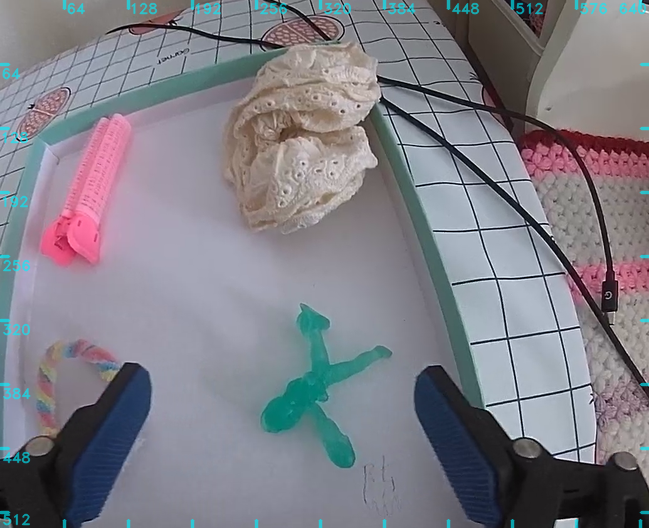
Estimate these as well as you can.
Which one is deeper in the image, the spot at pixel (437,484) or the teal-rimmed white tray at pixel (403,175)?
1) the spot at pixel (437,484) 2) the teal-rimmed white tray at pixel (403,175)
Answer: 2)
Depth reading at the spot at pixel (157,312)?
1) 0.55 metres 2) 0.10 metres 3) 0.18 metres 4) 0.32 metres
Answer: 3)
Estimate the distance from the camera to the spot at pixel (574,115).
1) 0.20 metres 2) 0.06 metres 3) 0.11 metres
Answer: 1)
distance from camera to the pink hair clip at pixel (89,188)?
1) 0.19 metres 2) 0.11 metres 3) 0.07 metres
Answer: 1)
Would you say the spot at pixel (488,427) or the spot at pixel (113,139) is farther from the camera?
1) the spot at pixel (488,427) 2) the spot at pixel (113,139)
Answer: 2)
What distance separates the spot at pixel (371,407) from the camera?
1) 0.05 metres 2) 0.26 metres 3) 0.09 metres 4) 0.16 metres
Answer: 4)
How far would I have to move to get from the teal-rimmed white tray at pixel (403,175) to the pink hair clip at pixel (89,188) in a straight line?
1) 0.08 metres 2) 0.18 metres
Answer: 2)
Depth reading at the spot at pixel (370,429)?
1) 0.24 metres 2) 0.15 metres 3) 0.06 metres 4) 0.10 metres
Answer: 2)
